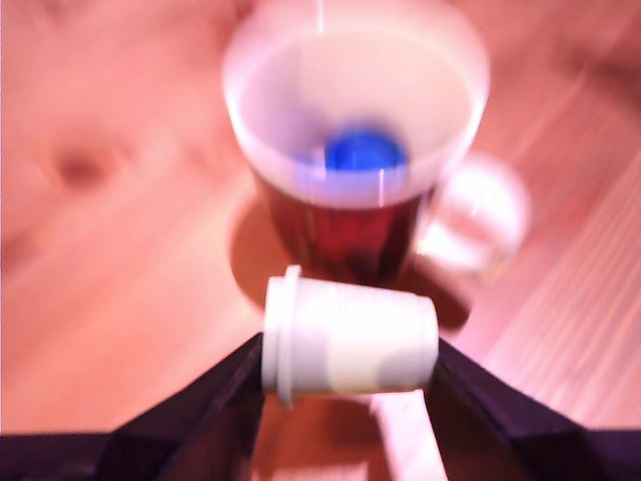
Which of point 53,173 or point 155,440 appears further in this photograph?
point 53,173

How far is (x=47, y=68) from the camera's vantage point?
0.986 ft

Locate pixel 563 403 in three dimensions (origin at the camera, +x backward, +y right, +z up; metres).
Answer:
(-0.187, 0.100, -0.067)

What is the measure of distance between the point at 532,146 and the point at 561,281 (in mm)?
82

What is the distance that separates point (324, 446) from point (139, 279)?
0.12m

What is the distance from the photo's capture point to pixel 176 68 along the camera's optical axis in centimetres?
29.6

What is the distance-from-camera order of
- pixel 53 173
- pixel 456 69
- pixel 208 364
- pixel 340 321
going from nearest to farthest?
pixel 340 321 → pixel 456 69 → pixel 208 364 → pixel 53 173

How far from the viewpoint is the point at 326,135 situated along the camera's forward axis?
22.1 cm

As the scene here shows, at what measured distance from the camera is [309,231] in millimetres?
163

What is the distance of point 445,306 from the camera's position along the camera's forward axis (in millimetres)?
209

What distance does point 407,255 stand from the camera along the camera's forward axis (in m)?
0.19

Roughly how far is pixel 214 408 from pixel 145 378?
0.12 meters

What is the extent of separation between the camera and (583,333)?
0.20 metres

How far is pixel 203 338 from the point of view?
0.674ft

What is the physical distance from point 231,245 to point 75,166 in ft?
0.35

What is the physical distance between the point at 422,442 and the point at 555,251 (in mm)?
113

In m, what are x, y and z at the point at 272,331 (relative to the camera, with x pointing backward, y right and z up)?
(-0.103, -0.011, -0.021)

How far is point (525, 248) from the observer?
22.3 centimetres

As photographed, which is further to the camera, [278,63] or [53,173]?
[53,173]

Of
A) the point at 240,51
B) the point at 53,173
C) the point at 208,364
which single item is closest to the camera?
the point at 208,364

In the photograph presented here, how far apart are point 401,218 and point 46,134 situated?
22.9 centimetres

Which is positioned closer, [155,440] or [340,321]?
[155,440]

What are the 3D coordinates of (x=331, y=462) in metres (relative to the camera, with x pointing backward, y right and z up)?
(-0.179, 0.005, -0.087)
